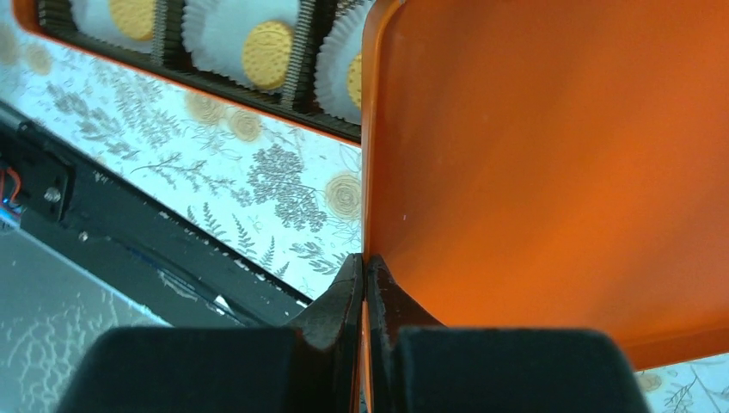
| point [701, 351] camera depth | 22.8 centimeters |
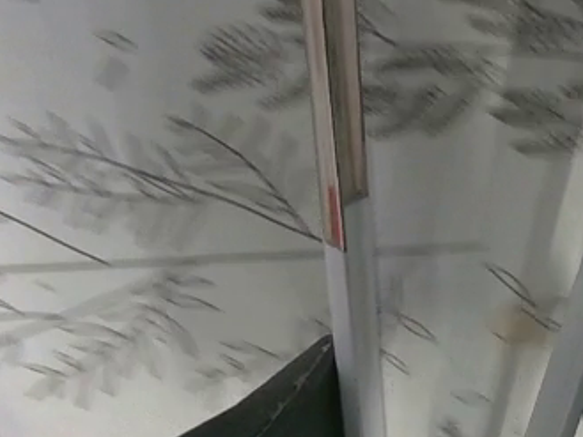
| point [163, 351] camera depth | 15.6 centimeters |
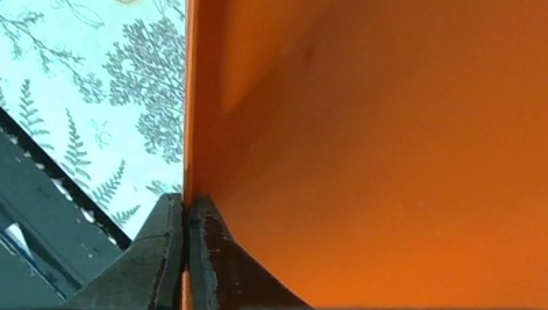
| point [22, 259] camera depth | 36.5 centimeters |
